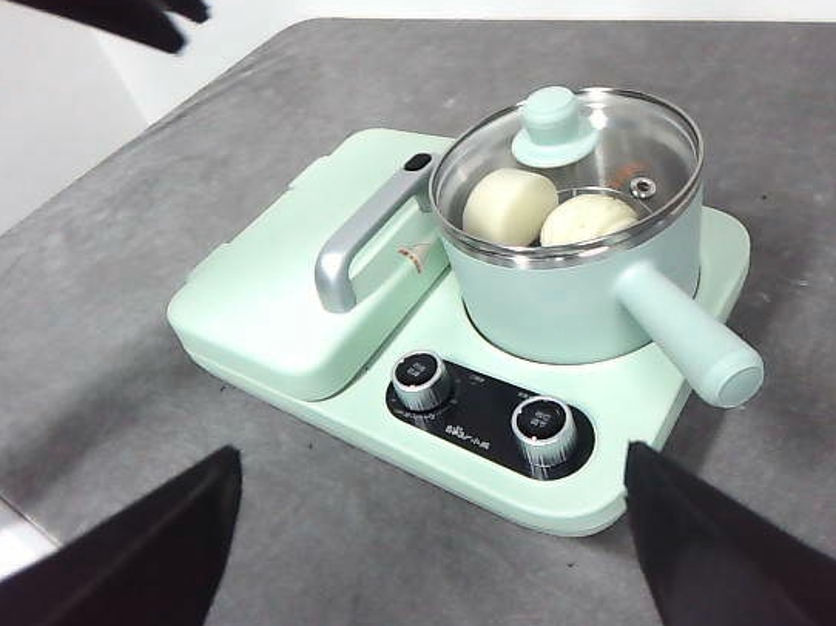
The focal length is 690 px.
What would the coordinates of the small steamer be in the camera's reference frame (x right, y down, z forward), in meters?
(0.076, -0.003, 0.372)
